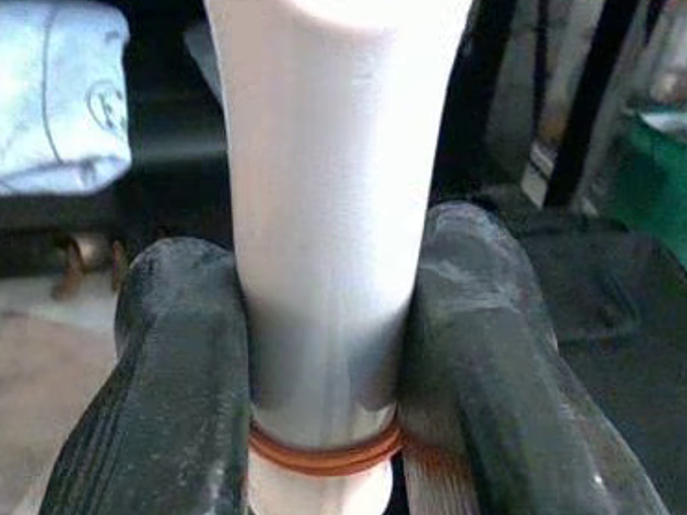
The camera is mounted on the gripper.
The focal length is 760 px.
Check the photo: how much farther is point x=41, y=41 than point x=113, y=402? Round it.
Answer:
Roughly 60 cm.
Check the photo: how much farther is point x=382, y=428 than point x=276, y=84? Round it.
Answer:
Roughly 3 cm.
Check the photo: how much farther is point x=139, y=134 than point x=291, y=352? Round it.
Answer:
Roughly 61 cm.
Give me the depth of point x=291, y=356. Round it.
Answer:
Point x=291, y=356 sits about 9 cm away.
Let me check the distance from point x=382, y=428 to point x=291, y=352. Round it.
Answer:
2 cm or so.
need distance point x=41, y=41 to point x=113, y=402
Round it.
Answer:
69 cm
